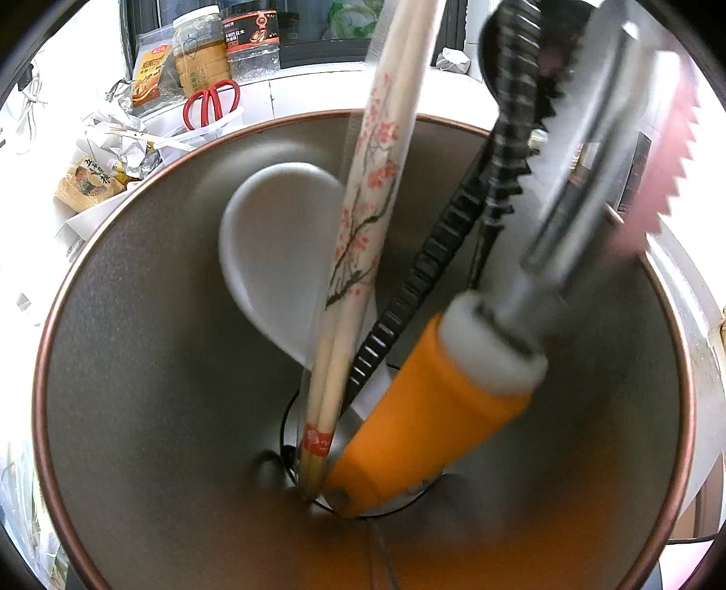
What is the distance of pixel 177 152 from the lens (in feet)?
0.749

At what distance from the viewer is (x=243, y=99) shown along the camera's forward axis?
0.273 metres

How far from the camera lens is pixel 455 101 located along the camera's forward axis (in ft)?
0.965

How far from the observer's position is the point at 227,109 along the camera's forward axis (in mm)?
267

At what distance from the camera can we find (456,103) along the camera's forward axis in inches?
11.67

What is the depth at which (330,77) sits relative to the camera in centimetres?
26.7

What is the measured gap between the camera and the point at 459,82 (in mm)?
270

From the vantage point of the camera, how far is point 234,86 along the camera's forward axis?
0.246 metres
